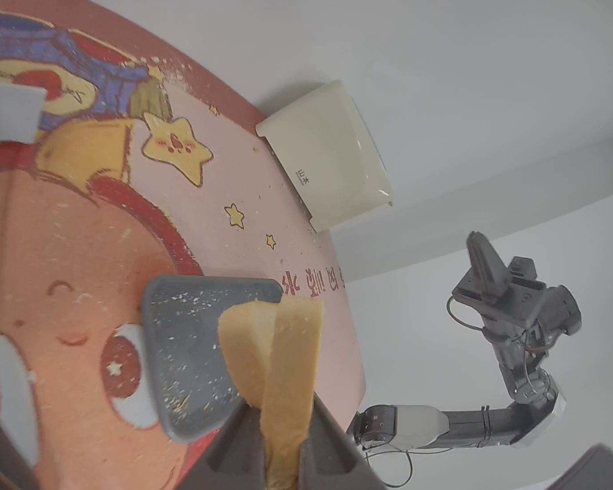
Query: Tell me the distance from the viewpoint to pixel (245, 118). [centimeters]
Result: Maybe 34.7 centimeters.
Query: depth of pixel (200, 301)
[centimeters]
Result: Approximately 16.0 centimeters.
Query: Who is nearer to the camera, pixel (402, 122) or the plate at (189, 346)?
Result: The plate at (189, 346) sits closer.
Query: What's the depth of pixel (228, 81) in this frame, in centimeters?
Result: The camera is 33.0 centimeters from pixel (228, 81).
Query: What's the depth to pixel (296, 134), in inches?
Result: It's about 14.1 inches away.
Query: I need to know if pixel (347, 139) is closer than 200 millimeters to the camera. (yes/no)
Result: No
